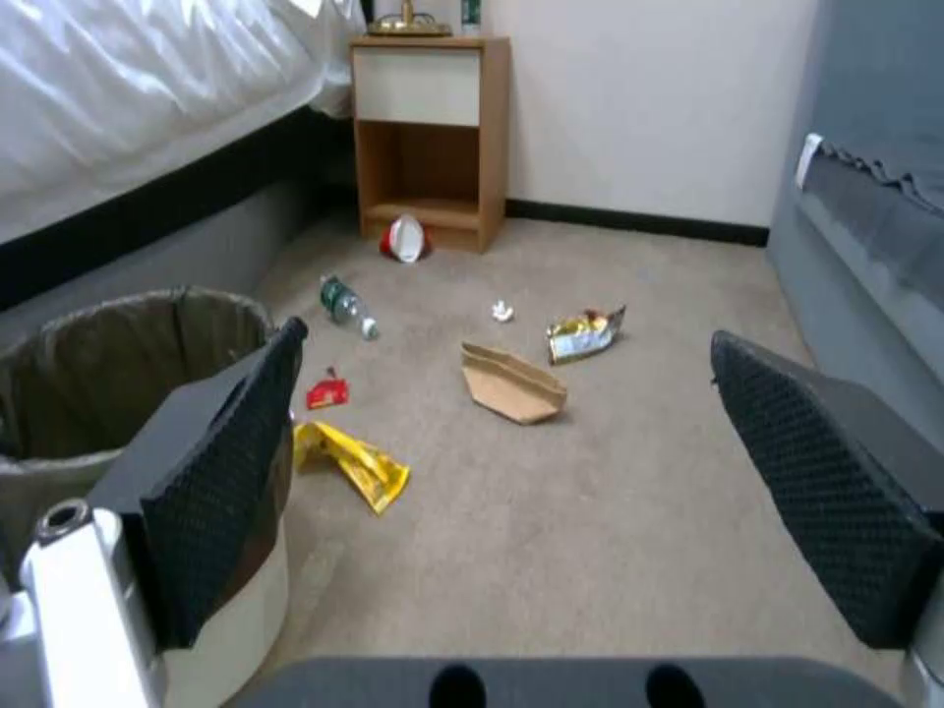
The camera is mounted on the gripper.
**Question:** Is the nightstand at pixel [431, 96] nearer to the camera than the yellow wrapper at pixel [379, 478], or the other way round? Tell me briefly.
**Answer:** I'd say the yellow wrapper.

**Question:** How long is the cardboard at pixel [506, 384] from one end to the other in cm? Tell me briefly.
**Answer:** My estimate is 19.3 centimetres.

